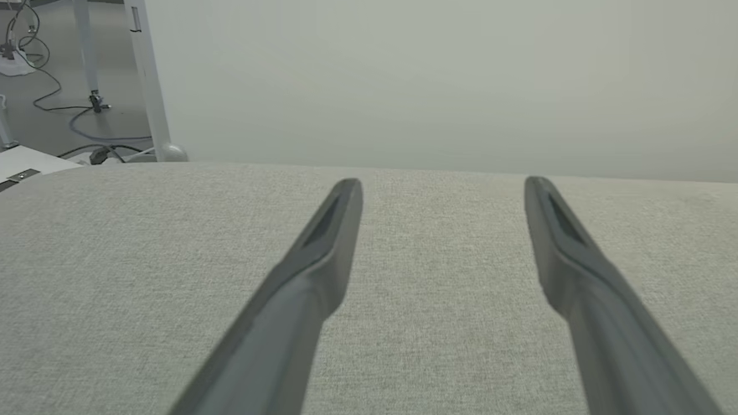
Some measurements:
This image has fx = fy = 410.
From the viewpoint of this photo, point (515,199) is 36.5cm away.
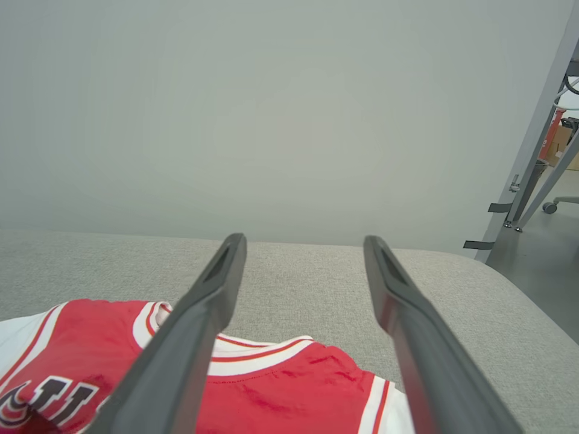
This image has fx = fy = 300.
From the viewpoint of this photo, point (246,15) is 44.2cm away.
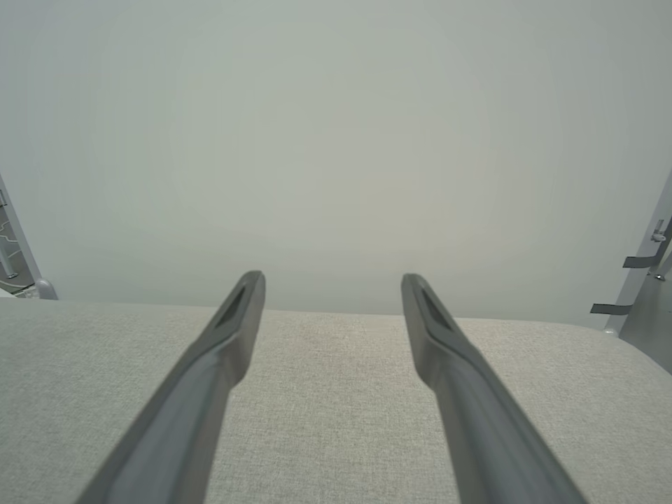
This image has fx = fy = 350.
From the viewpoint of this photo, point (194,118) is 50.4cm away.
